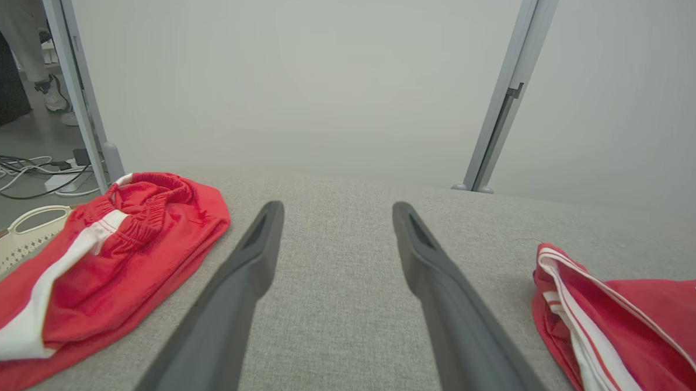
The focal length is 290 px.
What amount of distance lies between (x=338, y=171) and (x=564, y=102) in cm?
54.7

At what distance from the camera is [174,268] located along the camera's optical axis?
0.23 m

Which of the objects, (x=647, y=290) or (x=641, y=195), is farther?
(x=641, y=195)

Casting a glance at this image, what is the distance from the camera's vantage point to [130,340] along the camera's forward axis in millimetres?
192

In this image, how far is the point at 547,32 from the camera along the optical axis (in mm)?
568

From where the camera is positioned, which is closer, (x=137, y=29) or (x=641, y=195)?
(x=137, y=29)

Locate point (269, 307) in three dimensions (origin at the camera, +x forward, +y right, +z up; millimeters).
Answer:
(224, -62, -88)

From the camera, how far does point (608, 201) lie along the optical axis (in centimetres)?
73.5

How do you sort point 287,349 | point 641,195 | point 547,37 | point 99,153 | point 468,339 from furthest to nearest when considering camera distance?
1. point 99,153
2. point 641,195
3. point 547,37
4. point 287,349
5. point 468,339

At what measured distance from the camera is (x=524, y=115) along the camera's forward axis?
2.145 feet

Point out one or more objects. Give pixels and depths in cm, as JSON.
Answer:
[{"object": "jersey", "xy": [633, 328], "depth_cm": 19.5}]

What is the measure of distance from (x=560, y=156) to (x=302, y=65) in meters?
0.65

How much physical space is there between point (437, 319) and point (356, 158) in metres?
0.68

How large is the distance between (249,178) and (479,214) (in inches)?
12.75

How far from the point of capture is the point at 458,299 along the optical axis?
0.220ft

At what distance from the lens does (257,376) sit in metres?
0.18

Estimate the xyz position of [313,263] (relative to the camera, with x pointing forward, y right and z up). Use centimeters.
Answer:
(26.8, -3.3, -6.4)

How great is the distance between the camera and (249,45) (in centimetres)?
62.2
